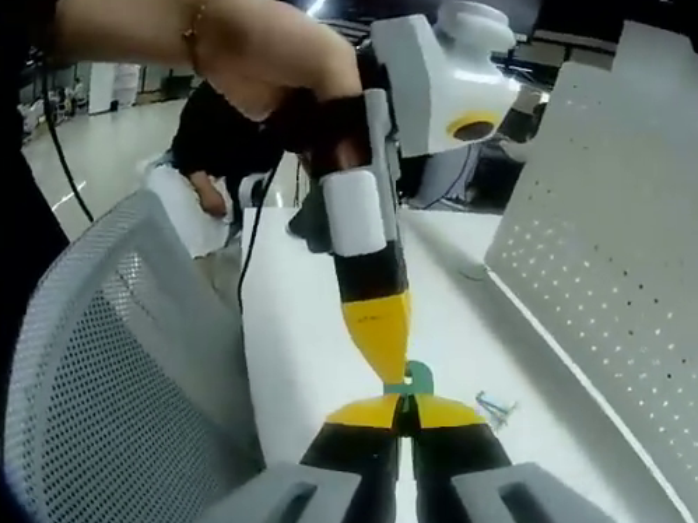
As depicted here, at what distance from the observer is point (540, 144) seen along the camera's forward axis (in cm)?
33.1

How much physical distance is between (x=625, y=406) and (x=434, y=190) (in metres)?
2.33

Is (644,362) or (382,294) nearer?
(382,294)

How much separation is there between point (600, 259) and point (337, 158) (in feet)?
1.10

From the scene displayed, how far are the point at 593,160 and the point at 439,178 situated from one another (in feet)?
7.09

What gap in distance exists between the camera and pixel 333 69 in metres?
0.12

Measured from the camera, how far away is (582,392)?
10.33 inches

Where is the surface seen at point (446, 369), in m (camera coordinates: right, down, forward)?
(0.102, 0.118, 0.292)

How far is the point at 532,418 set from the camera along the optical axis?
0.24 metres

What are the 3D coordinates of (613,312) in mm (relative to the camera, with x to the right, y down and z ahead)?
(303, 64, 239)

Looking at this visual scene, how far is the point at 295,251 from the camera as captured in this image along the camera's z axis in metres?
0.43

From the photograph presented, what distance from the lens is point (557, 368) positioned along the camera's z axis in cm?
29.7

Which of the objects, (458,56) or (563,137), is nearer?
(458,56)

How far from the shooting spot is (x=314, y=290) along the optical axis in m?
0.37

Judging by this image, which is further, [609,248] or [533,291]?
[533,291]

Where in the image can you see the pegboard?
[665,263]

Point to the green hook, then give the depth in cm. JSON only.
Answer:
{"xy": [417, 378], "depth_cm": 13.1}

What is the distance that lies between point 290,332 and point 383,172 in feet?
0.79

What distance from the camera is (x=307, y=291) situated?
1.199 ft
